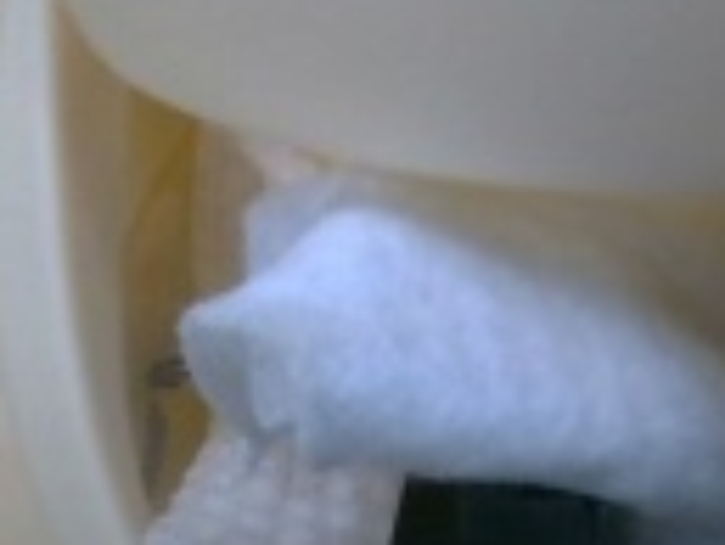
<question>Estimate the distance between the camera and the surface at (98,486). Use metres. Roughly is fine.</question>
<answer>Around 0.09m</answer>
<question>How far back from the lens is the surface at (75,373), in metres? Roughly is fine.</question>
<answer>Around 0.09m</answer>
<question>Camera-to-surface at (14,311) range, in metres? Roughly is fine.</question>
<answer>Around 0.09m</answer>
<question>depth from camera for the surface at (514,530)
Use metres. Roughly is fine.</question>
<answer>Around 0.08m</answer>
